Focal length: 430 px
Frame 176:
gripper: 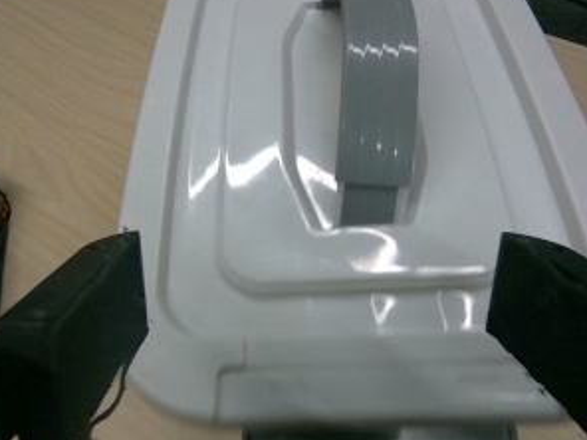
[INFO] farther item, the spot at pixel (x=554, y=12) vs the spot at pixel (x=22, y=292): the spot at pixel (x=554, y=12)
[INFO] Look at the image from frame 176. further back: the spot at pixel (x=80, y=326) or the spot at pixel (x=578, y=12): the spot at pixel (x=578, y=12)
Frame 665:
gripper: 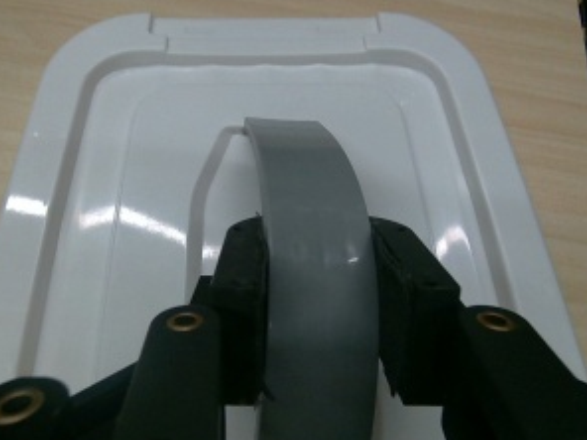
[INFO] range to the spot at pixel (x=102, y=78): 163 millimetres
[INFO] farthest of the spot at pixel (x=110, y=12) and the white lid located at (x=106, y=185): the spot at pixel (x=110, y=12)
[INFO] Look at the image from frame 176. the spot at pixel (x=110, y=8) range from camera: 446 millimetres
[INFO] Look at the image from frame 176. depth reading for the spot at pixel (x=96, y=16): 441 millimetres
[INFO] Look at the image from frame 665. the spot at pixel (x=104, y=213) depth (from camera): 142 millimetres
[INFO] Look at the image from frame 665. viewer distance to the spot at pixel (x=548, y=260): 145 millimetres
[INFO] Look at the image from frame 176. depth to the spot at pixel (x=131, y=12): 439 millimetres
